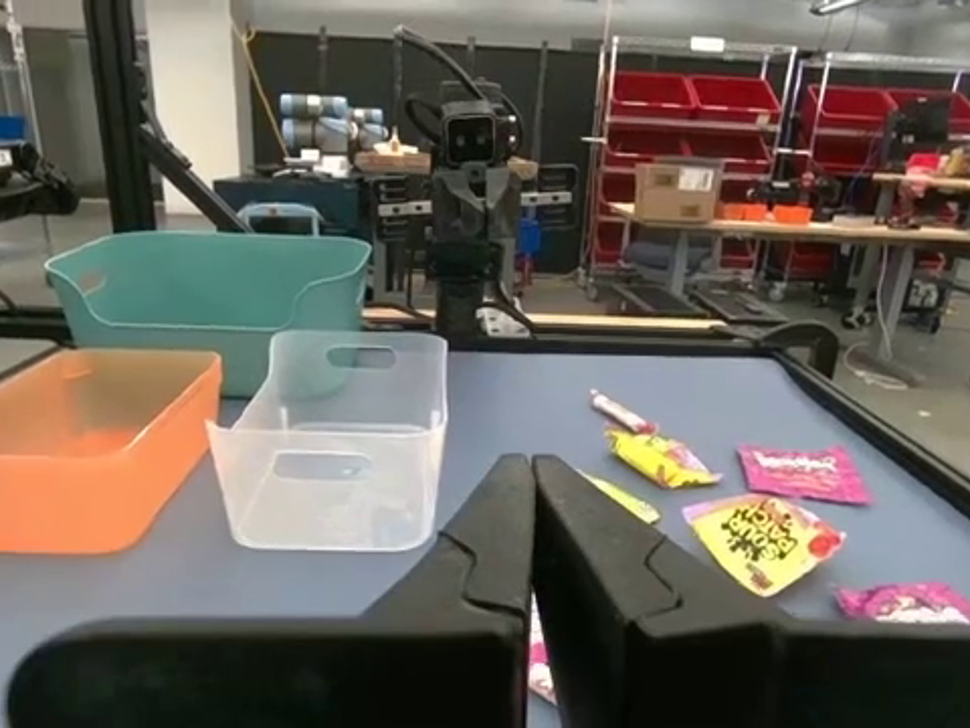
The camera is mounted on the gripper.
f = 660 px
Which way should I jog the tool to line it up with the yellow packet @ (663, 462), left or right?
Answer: Pretty sure it's right.
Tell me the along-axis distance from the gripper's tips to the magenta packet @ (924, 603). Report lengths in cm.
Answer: Roughly 19.5 cm ahead of the tips.
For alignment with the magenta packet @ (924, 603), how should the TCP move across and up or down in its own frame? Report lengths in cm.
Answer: The gripper should go 23.8 cm to the right and 19.2 cm down.
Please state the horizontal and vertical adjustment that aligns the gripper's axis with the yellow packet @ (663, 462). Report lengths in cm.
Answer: The sideways and vertical offset from the gripper's axis to the yellow packet @ (663, 462) is 12.8 cm to the right and 17.6 cm down.
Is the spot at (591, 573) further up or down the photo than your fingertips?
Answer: The spot at (591, 573) is further down in the photo.
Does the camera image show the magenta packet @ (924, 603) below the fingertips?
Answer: Yes.
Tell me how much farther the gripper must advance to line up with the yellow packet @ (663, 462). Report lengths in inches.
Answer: Close to 12.9 in.
